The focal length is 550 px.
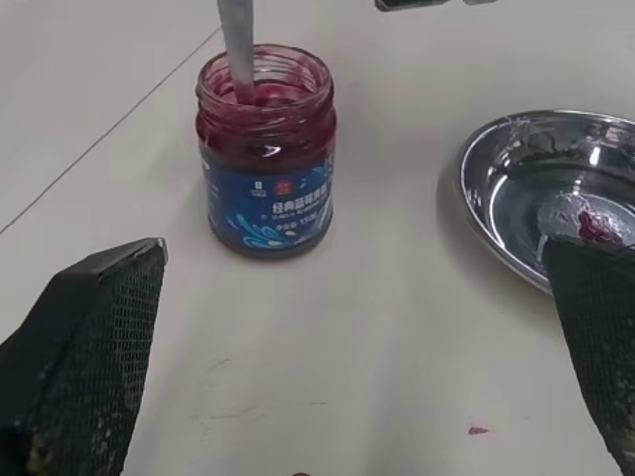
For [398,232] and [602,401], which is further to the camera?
[398,232]

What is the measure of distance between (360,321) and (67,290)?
169 millimetres

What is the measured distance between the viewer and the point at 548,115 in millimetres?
295

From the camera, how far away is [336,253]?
0.26m

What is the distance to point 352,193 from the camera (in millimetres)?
286

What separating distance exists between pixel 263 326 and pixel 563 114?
197 mm

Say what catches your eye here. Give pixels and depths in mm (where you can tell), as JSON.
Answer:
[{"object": "dark red-purple glossy jam", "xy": [264, 103]}, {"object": "blue label", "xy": [268, 203], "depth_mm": 224}, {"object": "small shiny silver spoon", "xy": [235, 35], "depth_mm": 211}]

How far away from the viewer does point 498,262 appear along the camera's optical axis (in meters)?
0.26

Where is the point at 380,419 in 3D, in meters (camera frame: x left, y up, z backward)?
(-0.022, -0.066, -0.202)

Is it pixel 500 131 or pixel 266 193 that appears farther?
pixel 500 131

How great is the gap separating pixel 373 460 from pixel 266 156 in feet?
0.38

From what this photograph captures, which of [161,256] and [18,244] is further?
[18,244]

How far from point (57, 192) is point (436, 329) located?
7.87 inches

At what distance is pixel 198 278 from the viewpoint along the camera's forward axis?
0.802ft

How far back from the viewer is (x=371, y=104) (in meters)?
0.34

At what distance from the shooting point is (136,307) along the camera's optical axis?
0.282ft

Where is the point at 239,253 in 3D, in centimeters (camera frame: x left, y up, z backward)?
(3.5, -0.7, -25.1)

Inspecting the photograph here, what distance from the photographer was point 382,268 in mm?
252
